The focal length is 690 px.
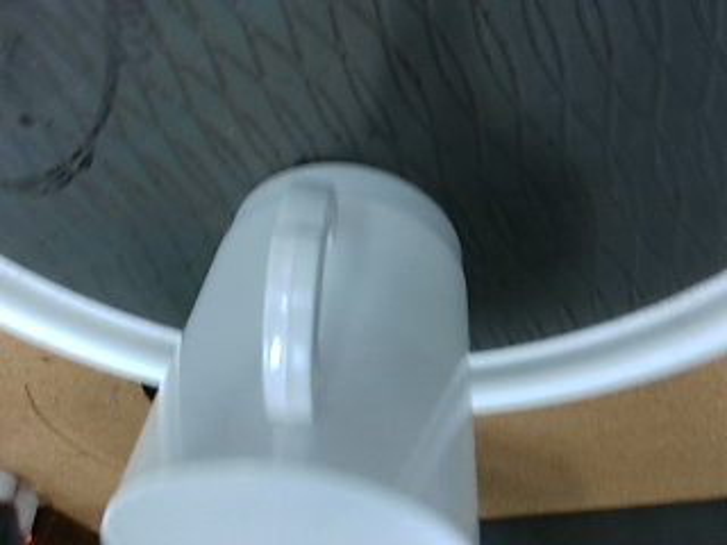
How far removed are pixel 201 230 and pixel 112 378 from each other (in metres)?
0.45

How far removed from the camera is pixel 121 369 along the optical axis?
8.69 inches

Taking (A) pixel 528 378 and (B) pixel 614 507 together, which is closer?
(A) pixel 528 378

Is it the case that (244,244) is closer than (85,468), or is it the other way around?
(244,244)

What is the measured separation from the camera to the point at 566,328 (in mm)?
203

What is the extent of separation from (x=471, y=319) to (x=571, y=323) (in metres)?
0.03

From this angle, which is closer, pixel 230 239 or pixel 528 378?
pixel 230 239

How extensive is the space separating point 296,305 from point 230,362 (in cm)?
2.7

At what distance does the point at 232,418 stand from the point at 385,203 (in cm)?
6.7

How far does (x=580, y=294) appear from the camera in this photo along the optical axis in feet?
0.63

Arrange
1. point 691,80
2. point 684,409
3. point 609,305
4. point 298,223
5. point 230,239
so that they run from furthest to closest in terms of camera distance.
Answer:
point 684,409, point 609,305, point 230,239, point 691,80, point 298,223

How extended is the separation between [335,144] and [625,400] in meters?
0.46

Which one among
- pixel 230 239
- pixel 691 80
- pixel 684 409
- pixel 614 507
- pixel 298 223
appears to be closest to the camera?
pixel 298 223

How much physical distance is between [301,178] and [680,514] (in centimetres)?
64.2

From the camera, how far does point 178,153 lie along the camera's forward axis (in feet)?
0.57

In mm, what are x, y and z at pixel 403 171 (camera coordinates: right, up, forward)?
(7, 24, 170)

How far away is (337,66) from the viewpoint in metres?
0.15

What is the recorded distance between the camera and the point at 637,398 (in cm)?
54.9

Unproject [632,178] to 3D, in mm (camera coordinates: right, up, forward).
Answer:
(60, 22, 164)

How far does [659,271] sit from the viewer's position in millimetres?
184

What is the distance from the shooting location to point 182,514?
118 millimetres

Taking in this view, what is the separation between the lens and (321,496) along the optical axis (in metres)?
0.11

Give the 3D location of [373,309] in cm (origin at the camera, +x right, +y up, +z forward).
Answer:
(0.0, -0.8, 13.7)
